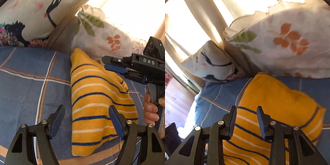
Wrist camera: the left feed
Input: camera to pixel (70, 97) distance pls
(in centimetres)
Output: 19.7
Input: Depth order question: does pixel (87, 141) come after the blue checked bedspread at (23, 89) going away from the camera? Write 1 for yes and 0 for no.
Output: 0
Input: i need the depth for pixel (52, 22)
(in centimetres)
Output: 18.4
Input: Give the depth of pixel (127, 94) relative to the camera. (in centimetres)
Output: 21.5
Input: How much distance lies between pixel (127, 94) and the blue checked bedspread at (23, 89), point to point in centimetres?
Output: 29.3
Input: For this image, determine the depth of pixel (39, 62). (in centimetres)
Output: 22.4
Input: Depth to pixel (111, 21), please. (in centimetres)
Output: 24.6
